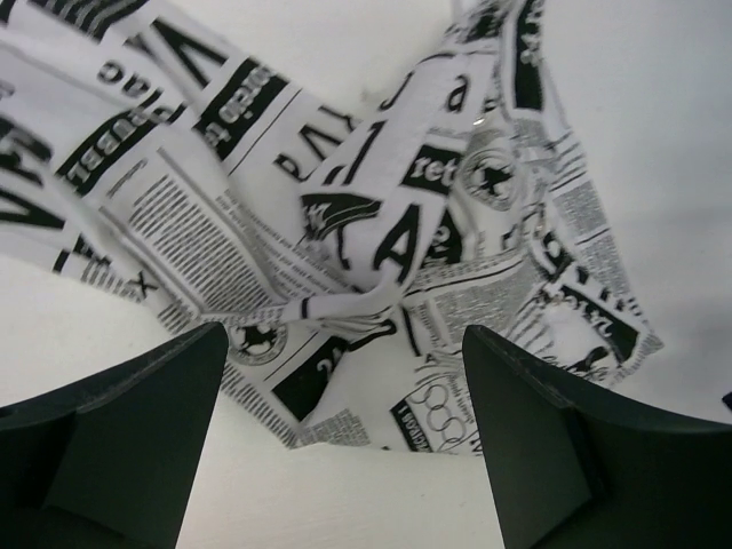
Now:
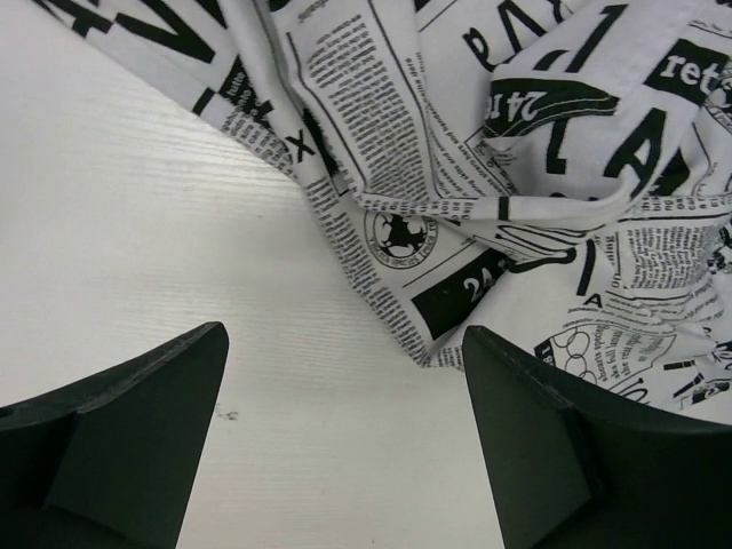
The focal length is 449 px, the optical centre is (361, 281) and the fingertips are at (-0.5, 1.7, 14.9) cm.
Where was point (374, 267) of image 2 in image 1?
[236, 368]
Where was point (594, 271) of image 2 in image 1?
[416, 336]
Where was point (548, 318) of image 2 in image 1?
[397, 381]
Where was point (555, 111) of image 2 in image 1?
[335, 220]
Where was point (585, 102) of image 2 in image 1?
[354, 210]
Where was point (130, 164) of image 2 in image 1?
[6, 326]
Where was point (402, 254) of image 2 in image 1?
[259, 351]
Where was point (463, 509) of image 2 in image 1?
out of view
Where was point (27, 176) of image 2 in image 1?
out of view
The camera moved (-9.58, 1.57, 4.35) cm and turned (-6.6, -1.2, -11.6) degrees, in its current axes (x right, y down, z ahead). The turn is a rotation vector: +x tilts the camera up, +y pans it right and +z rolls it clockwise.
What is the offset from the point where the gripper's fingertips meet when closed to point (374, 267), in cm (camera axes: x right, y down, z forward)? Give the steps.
In image 1: (236, 368)
Lens distortion: small
With the camera's turn undone = (236, 368) rotated by (6.6, 1.2, 11.6) degrees = (238, 290)
Shift in x = 238 - 374 = -136 px
Pixels from centre = 238 - 361 = -123 px
Depth = (focal length · move right - pixels from centre · move ahead) / shift = (449 · (-9.58) - (-123) · 4.35) / (-136) = (-4301.42 - (-535.05)) / (-136) = -3766.37 / (-136) = 27.7 cm
Right of the camera = (x - centre x) · depth / focal length = (374 - 361) · 27.7 / 449 = 0.8 cm
Down from the camera = (y - centre y) · depth / focal length = (267 - 281) · 27.7 / 449 = -0.9 cm
From the fingertips = (right, down, depth) - fingertips = (0.8, -0.9, 27.7) - (-0.5, 1.7, 14.9) = (1.3, -2.6, 12.8) cm
If I closed now, would that point be between the fingertips? no
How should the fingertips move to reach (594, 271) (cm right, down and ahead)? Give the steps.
In image 1: (416, 336)
Lens distortion: small
With the camera's turn undone = (416, 336) rotated by (6.6, 1.2, 11.6) degrees = (418, 295)
Shift in x = 418 - 594 = -176 px
Pixels from centre = 418 - 361 = 57 px
Depth = (focal length · move right - pixels from centre · move ahead) / shift = (449 · (-9.58) - 57 · 4.35) / (-176) = (-4301.42 - 247.95) / (-176) = -4549.37 / (-176) = 25.8 cm
Right of the camera ≈ 13.5 cm
Down from the camera ≈ -0.6 cm
From the fingertips = (right, down, depth) - fingertips = (13.5, -0.6, 25.8) - (-0.5, 1.7, 14.9) = (14.0, -2.3, 10.9) cm
If I closed now, would that point be between the fingertips? no
